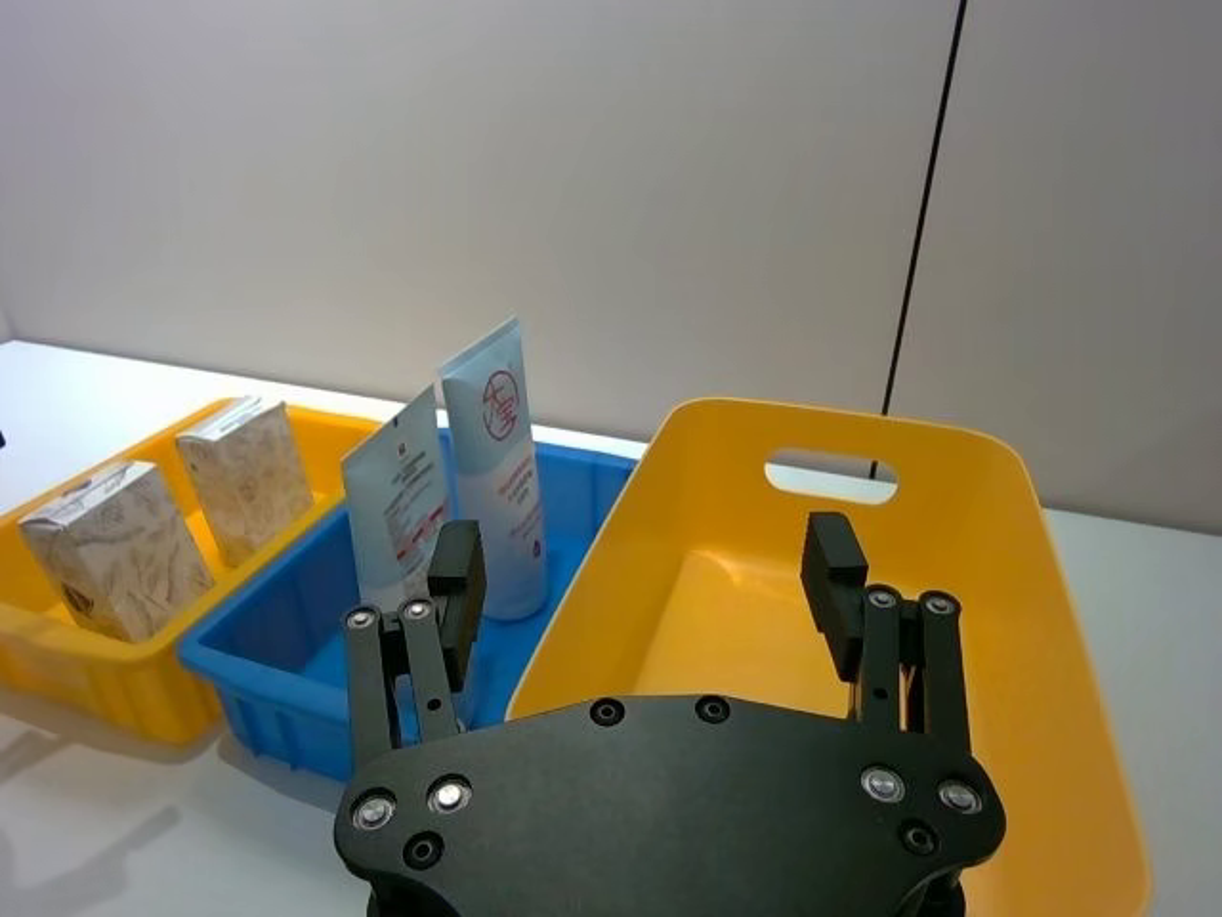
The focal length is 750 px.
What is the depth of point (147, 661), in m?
0.342
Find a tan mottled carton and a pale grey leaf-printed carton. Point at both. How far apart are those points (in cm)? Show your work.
Tan mottled carton: at (245, 476), depth ~ 46.5 cm
Pale grey leaf-printed carton: at (121, 551), depth ~ 37.6 cm
Difference across the image ~ 4.0 cm
Depth difference = 46.5 - 37.6 = 8.9 cm
Straight-line distance = sqrt(difference across the image**2 + depth difference**2) = sqrt(4.0**2 + 8.9**2) = 9.8 cm
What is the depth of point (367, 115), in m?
0.584
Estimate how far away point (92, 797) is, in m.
0.359
